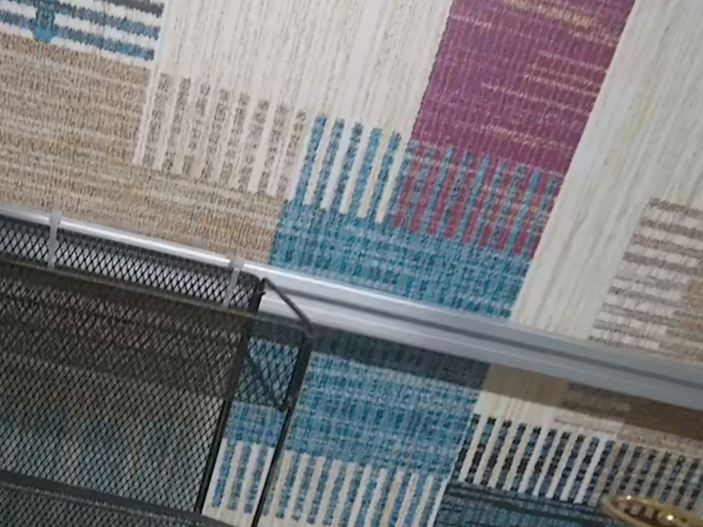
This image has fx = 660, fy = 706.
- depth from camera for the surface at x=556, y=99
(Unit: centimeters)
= 59.2
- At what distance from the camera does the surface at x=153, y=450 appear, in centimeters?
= 50.6
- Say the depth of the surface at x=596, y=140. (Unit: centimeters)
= 61.3
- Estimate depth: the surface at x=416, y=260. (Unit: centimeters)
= 57.4
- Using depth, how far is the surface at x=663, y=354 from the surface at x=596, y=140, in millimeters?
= 197
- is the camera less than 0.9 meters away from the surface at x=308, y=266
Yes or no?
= Yes.
